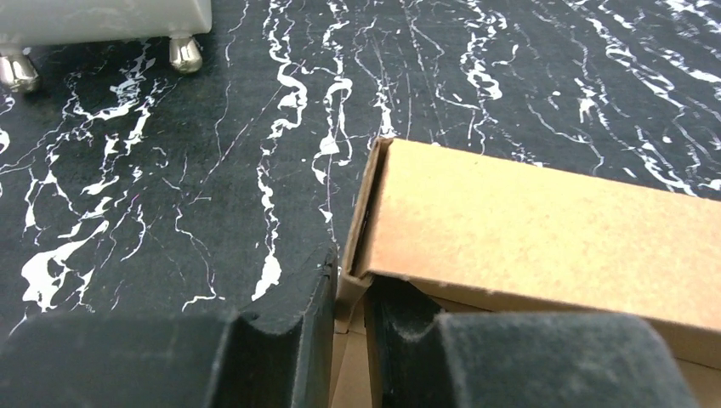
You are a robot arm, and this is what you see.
| Euclidean distance to the cream-white drum located at x=38, y=21 from fingertips | 11 inches |
| lateral correction for the box located at x=517, y=237 | Right |
| the box located at x=517, y=237 range from camera | 3 inches |
